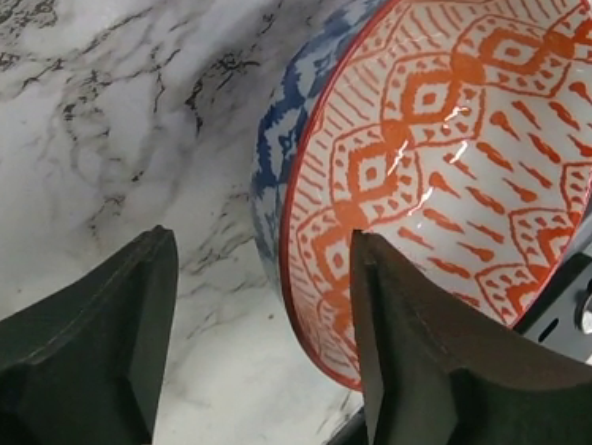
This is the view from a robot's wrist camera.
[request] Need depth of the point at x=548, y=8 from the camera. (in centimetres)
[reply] Approximately 16.1 cm
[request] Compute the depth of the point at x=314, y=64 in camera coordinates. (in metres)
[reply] Approximately 0.130 m
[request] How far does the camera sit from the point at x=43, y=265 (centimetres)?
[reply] Approximately 16.2 cm
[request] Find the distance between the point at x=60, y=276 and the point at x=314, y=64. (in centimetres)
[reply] Approximately 9.0 cm
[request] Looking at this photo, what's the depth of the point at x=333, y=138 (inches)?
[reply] Approximately 7.5 in
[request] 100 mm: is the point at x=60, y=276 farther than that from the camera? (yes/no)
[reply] Yes
